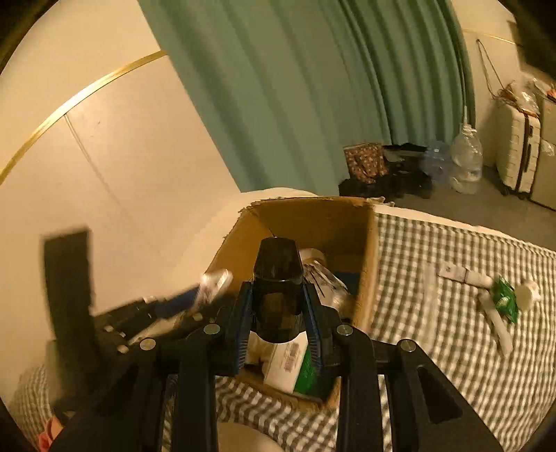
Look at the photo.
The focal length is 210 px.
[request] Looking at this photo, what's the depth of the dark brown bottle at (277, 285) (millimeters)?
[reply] 102 millimeters
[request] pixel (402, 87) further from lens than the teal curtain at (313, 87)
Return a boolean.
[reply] True
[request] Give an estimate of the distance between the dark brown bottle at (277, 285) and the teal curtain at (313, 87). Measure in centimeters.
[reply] 110.9 centimeters
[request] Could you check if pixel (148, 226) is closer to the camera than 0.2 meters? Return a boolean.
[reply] False
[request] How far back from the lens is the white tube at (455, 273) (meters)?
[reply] 0.261 meters
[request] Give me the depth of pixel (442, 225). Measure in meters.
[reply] 0.325 meters
